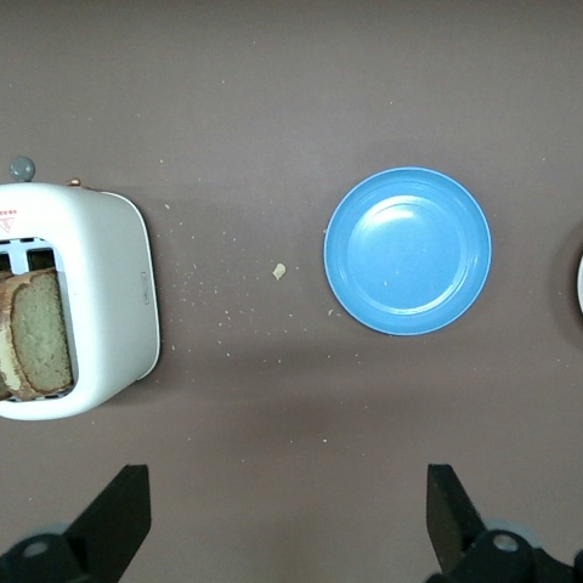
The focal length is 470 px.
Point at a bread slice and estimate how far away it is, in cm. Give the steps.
Location: (26, 318)
Edge pixels: (18, 276), (38, 397)
Span in the image = sqrt((38 - 18)^2 + (397 - 276)^2) = 123 px
Physical span: about 10.4 cm
Distance from the camera = focal length * physical span / span in the image = 470 * 10.4 / 123 = 39.7 cm
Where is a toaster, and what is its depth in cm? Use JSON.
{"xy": [22, 227], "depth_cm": 42.0}
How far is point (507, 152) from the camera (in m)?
0.57
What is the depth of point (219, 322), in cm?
59.3
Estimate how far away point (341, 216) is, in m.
0.56
